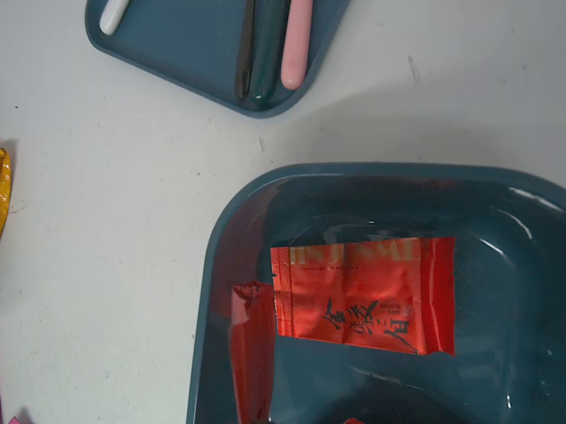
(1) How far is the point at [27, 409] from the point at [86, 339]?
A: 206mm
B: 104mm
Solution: B
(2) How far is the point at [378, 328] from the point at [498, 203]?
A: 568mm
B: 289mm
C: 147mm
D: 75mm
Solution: D
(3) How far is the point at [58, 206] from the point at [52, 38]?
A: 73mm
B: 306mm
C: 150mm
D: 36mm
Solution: C
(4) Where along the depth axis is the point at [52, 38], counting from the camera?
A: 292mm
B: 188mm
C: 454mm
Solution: A
